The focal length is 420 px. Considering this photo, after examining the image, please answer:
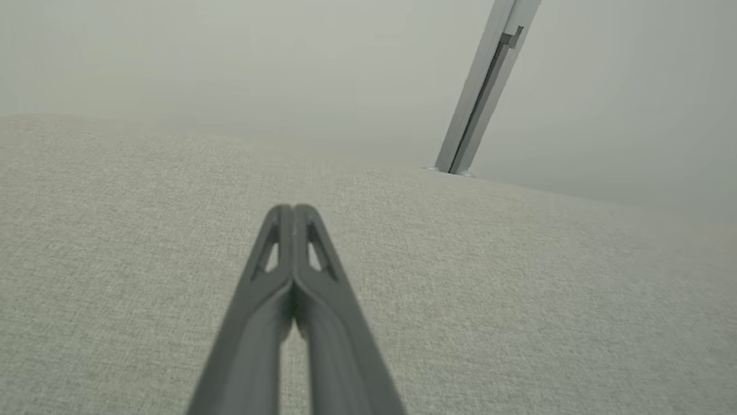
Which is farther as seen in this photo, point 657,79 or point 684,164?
point 684,164

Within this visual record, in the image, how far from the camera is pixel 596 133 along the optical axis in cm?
79.8

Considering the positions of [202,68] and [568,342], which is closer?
[568,342]

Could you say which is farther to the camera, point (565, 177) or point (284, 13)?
point (565, 177)

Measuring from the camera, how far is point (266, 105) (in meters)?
0.74

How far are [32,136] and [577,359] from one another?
500mm

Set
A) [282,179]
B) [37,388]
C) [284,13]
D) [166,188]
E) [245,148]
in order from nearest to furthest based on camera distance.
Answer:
[37,388]
[166,188]
[282,179]
[245,148]
[284,13]

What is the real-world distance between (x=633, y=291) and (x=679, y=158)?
60.7 centimetres

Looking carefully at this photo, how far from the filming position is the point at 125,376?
193mm

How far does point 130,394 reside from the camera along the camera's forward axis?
188mm

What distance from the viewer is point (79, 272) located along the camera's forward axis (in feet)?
0.77

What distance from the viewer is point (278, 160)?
430 mm

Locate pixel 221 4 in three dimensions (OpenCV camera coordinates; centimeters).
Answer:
(-23.9, -33.4, 63.9)

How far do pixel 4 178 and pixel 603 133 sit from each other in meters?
0.88

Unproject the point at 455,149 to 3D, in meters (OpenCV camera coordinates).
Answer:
(0.159, -0.110, 0.803)

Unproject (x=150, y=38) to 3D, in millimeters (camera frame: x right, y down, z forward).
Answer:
(-378, -295, 661)

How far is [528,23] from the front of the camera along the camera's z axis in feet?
2.26

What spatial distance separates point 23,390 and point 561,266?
368 mm

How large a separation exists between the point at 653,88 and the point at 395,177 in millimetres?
564

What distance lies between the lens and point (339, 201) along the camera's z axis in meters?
0.37

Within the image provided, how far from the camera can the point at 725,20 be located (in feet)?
2.29

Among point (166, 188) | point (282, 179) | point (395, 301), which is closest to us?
point (395, 301)

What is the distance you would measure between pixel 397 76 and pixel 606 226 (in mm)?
401
